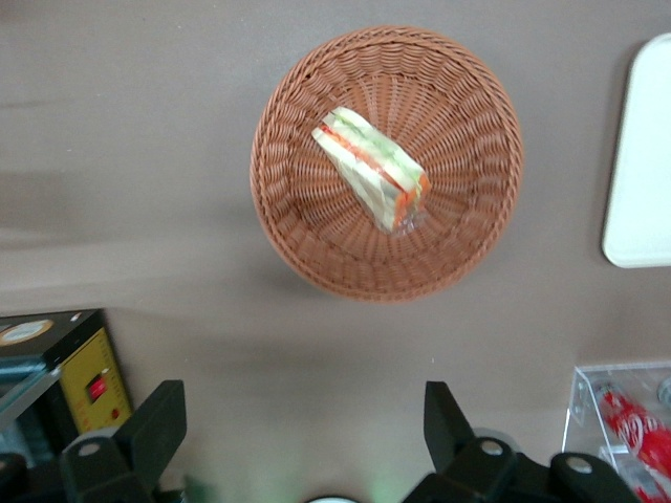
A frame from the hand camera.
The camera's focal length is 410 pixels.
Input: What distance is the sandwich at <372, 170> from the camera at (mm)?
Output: It's about 384 millimetres away.
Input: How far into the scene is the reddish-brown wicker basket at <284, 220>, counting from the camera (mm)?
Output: Approximately 470 millimetres.
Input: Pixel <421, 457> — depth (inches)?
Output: Approximately 24.8 inches.
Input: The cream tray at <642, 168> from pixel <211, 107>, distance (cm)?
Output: Somewhere around 51.5 centimetres.
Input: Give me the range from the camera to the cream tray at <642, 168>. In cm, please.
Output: It's roughly 48.4 centimetres from the lens.
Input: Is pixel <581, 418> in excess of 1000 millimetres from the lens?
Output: No
